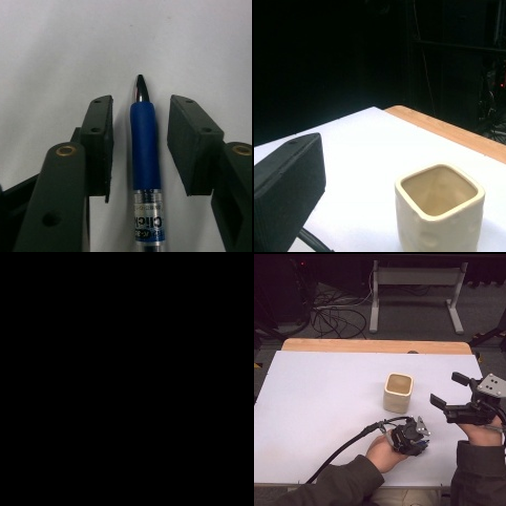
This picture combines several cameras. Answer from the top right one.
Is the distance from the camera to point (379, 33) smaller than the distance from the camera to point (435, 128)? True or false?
False
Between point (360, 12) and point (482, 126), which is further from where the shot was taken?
point (482, 126)
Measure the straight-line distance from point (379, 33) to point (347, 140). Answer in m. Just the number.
1.07
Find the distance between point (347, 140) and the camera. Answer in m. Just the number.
0.60
